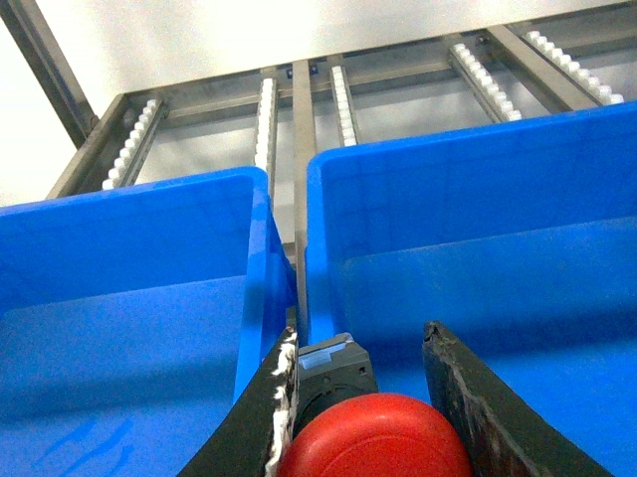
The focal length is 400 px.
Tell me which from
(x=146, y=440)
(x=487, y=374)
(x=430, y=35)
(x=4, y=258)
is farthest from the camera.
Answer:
(x=430, y=35)

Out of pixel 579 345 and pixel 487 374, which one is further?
pixel 579 345

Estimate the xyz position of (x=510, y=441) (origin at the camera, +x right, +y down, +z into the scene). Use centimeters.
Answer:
(2.9, 3.1, 6.3)

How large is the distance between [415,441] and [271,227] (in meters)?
0.308

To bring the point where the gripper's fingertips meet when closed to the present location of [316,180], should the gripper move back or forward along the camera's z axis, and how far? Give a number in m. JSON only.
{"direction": "forward", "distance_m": 0.273}

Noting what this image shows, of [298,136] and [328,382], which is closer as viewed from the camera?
[328,382]

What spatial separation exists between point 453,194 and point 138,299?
402mm

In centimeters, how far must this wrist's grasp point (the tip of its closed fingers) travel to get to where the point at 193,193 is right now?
35.1

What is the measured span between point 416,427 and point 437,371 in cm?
2.2

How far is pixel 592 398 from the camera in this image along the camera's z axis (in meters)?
0.359

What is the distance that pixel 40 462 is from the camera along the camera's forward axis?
395 mm

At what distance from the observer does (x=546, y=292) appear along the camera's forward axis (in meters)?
0.437

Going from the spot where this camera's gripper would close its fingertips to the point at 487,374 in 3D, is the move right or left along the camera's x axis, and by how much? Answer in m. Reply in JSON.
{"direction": "right", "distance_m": 0.022}

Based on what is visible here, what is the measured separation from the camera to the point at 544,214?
1.536ft

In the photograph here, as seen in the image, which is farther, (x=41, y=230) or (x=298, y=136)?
(x=298, y=136)

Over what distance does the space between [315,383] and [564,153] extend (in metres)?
0.415

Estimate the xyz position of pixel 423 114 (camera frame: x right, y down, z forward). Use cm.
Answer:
(24.4, -34.0, 101.9)

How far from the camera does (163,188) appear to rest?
404mm

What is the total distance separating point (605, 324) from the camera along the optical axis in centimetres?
40.5

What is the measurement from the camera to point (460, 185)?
42.7 centimetres

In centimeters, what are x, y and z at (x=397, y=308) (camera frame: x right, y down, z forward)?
(7.8, 6.8, 44.8)

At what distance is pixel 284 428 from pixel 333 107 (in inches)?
36.28

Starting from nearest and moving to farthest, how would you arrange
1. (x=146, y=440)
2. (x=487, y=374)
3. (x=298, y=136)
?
(x=487, y=374) < (x=146, y=440) < (x=298, y=136)

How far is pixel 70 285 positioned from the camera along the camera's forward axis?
0.504 metres

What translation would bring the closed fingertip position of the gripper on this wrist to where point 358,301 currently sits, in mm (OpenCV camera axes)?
(27, 39, 357)

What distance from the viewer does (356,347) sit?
11.0cm

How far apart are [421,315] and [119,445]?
1.096 ft
